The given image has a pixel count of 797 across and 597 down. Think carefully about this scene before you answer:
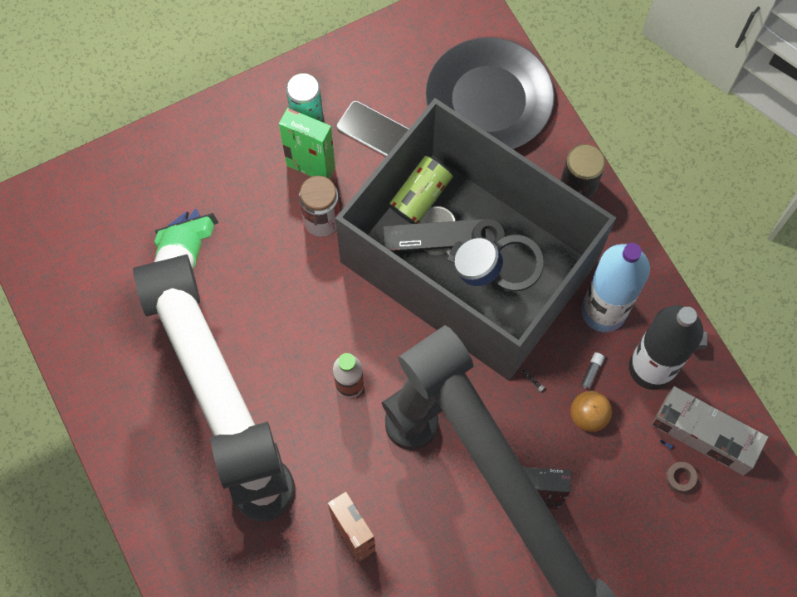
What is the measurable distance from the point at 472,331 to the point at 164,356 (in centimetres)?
59.0

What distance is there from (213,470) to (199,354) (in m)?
0.334

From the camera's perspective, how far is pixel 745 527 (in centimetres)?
231.2

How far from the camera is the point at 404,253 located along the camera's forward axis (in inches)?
97.76

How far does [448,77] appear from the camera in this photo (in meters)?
2.603

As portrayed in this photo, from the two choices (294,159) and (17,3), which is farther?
(17,3)

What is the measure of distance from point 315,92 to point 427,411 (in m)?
0.698

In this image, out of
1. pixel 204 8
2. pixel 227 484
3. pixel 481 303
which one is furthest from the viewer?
pixel 204 8

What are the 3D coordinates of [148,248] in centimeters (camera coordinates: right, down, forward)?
(-48.7, -9.8, 248.8)

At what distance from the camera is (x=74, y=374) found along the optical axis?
2.404 metres

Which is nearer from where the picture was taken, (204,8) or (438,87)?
(438,87)

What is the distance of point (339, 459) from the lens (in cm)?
235.1

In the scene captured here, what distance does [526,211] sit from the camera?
247.9 cm

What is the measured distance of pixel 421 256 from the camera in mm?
2481

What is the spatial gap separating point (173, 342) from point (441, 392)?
0.533 meters

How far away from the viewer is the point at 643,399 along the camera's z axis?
2.391 meters

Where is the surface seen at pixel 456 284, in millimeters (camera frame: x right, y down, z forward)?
(111, -26, 2462)
